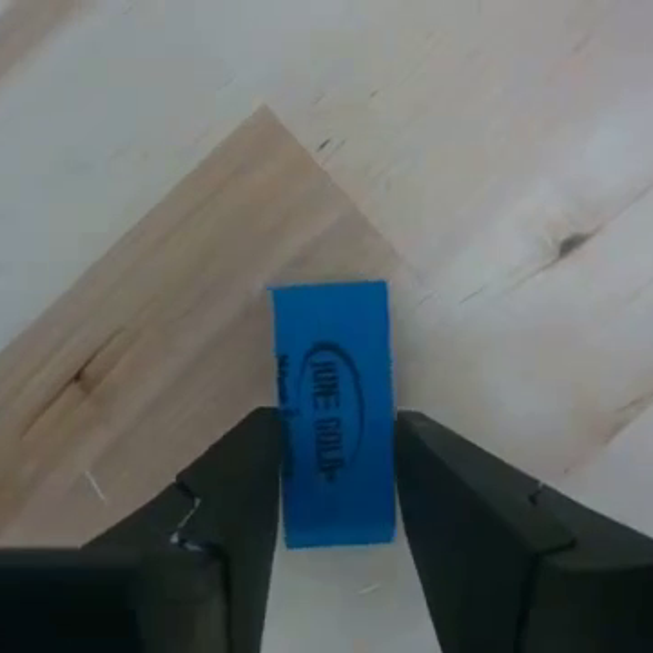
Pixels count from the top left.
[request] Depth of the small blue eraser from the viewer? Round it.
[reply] The small blue eraser sits about 9 centimeters away.
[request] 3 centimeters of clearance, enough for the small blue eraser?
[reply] yep
